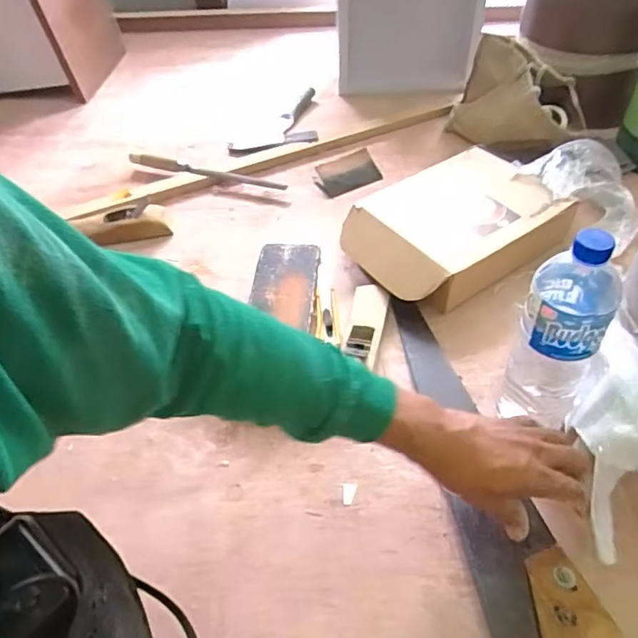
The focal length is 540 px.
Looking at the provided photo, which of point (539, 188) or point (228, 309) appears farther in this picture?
point (539, 188)

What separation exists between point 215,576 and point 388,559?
0.563 feet

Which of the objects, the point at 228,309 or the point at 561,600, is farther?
the point at 561,600

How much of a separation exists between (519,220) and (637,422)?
1.166ft

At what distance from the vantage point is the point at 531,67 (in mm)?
919

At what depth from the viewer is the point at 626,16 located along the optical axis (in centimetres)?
91.9

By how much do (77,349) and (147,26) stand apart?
1510 millimetres

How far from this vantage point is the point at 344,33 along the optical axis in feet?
4.969

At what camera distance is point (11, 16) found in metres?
1.095

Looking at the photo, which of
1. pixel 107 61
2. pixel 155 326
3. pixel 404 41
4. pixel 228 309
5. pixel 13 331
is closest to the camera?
pixel 13 331

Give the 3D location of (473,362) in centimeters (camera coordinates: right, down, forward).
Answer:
(19.7, 5.5, 69.3)

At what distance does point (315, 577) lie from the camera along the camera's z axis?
53.1cm

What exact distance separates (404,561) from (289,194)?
24.78 inches

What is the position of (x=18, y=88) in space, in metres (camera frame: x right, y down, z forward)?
(-0.683, -0.524, 1.231)

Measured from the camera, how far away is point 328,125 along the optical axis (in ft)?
3.563

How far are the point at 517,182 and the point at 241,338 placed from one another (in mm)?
588

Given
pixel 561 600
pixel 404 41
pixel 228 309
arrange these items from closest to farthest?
pixel 228 309, pixel 561 600, pixel 404 41

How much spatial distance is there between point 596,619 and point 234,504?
355 mm

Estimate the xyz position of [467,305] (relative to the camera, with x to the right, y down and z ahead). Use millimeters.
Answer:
(208, -19, 758)

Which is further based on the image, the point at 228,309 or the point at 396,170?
the point at 396,170

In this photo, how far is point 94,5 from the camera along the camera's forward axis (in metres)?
1.307

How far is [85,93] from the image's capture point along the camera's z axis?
1.221 m

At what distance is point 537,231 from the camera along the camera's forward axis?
757 mm
